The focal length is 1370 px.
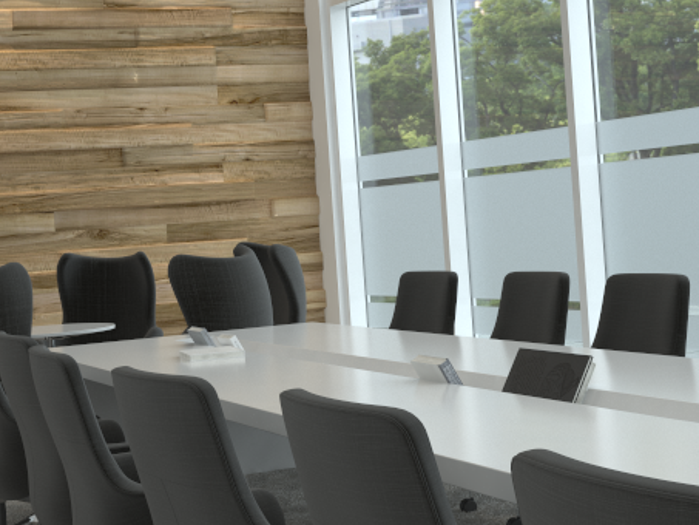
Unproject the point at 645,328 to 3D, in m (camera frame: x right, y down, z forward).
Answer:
(1.13, 0.25, 5.37)

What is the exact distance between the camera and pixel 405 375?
15.9 ft

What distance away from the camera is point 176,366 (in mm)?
5240

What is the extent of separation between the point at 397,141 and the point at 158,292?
2401mm

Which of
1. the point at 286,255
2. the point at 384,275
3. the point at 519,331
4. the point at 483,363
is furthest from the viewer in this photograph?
the point at 384,275

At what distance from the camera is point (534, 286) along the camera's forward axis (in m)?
6.17

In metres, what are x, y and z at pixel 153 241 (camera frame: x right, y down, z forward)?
(-1.68, -0.18, 11.63)

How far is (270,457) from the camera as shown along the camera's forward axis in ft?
22.8

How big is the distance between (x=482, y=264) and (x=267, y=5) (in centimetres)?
320

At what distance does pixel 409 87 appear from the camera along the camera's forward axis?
11289 millimetres

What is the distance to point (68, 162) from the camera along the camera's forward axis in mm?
11322

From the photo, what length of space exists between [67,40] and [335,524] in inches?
377

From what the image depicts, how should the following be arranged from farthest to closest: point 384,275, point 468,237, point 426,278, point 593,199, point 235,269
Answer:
point 384,275 > point 468,237 > point 593,199 > point 235,269 > point 426,278

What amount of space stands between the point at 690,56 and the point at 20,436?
5286 millimetres

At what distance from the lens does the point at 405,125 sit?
37.4 feet

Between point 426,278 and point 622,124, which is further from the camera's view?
point 622,124

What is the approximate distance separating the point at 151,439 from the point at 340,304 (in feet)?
30.3

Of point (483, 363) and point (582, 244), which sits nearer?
point (483, 363)

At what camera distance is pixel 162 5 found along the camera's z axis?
11.6 metres

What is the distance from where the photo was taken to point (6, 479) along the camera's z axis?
4.91m

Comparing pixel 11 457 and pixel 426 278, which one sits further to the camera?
pixel 426 278

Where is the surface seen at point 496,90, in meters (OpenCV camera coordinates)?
(1.09, -1.29, 10.31)

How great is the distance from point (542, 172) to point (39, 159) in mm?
4172
